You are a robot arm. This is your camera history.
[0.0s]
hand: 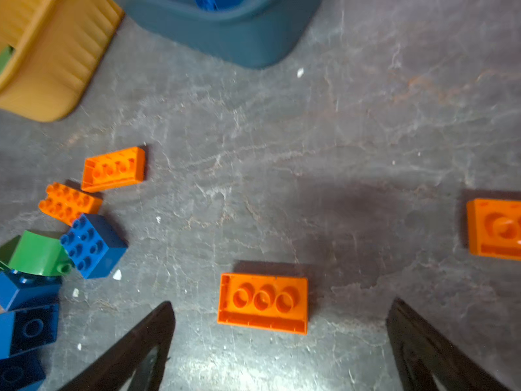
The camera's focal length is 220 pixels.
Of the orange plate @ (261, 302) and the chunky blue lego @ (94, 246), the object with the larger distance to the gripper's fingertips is the chunky blue lego.
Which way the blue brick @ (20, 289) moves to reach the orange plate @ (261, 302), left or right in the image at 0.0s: right.
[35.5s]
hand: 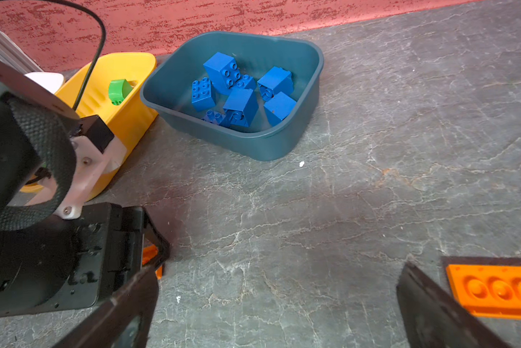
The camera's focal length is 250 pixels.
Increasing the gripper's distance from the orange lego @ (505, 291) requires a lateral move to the left.
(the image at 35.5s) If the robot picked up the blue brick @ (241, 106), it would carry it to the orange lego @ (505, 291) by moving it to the right in the frame.
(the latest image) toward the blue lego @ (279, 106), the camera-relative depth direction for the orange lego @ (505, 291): farther
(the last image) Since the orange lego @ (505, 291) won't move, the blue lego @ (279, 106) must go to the right in the image to meet it.
